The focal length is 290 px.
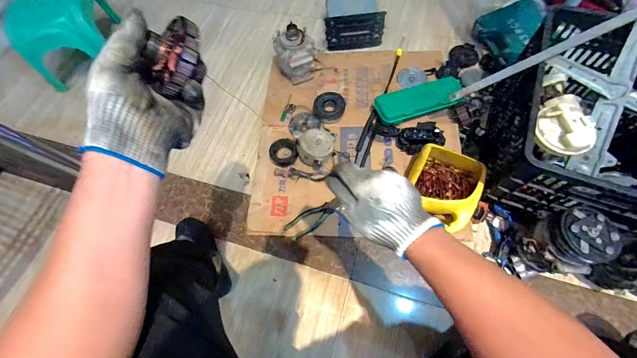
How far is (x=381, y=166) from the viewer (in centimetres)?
86.8

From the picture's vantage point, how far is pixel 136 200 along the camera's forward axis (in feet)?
0.863

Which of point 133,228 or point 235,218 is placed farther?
point 235,218

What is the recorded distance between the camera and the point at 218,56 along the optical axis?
1152mm

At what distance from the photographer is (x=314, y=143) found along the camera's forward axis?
84.7 cm

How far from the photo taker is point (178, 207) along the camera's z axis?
35.29 inches

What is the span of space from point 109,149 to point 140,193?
0.045 metres

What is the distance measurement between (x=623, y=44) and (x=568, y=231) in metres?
0.387

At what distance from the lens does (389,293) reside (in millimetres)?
742

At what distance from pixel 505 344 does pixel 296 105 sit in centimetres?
87.4

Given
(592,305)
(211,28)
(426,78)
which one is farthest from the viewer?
(211,28)

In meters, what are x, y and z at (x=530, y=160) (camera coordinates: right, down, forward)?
(0.419, -0.036, 0.568)

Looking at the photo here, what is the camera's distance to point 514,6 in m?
0.975

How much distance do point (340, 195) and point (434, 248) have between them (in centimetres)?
11.9

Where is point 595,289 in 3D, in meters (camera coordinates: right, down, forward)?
(0.701, 0.280, 0.727)

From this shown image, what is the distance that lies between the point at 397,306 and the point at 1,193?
4.223 feet

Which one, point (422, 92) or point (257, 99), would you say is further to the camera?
point (257, 99)

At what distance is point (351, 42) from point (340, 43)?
0.133 feet

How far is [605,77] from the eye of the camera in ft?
1.966

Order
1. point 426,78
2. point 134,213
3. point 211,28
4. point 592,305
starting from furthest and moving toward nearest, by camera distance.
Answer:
1. point 211,28
2. point 426,78
3. point 592,305
4. point 134,213

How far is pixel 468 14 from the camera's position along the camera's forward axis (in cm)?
113.0

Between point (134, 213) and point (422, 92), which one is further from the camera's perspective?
point (422, 92)

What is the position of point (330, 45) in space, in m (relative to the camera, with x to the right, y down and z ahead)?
(0.045, -0.503, 1.080)
